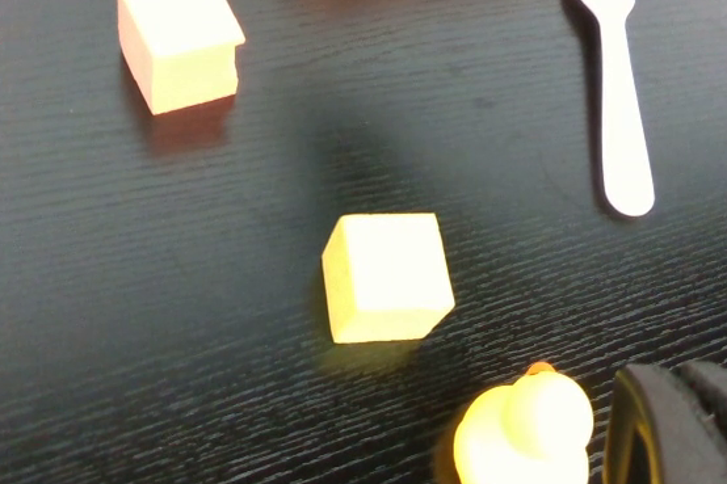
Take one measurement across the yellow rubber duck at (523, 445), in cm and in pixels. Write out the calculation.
Actual size ≈ 4.6 cm
Edge pixels: (453, 445), (587, 445)
Size in pixels = 587 - 453 = 134 px
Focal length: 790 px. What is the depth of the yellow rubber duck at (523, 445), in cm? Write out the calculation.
Depth = focal length * actual size / size in pixels = 790 * 4.6 / 134 = 27.1 cm
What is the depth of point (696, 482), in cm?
8.0
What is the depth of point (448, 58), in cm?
38.7
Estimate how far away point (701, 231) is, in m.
0.373
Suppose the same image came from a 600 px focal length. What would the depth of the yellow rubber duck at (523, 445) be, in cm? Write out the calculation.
Depth = focal length * actual size / size in pixels = 600 * 4.6 / 134 = 20.6 cm
